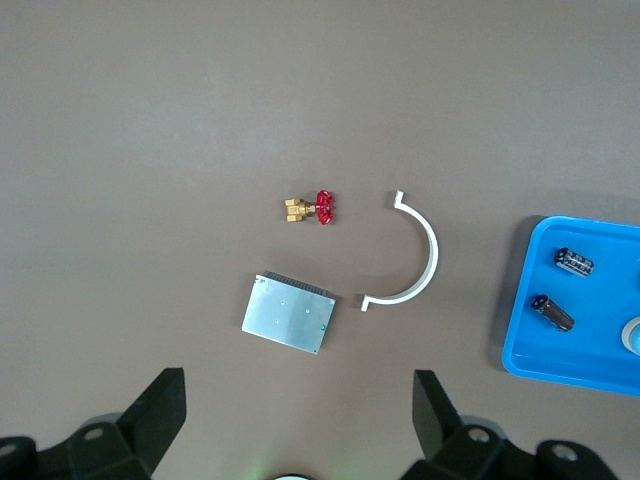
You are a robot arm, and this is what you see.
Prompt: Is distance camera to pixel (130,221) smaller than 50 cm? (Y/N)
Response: N

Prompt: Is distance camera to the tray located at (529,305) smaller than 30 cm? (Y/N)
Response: N

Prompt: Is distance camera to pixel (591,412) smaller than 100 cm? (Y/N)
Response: Y

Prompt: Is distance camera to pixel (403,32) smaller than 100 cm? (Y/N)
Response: Y

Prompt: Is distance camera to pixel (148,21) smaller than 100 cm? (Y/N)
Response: Y

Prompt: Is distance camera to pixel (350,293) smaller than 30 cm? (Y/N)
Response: N

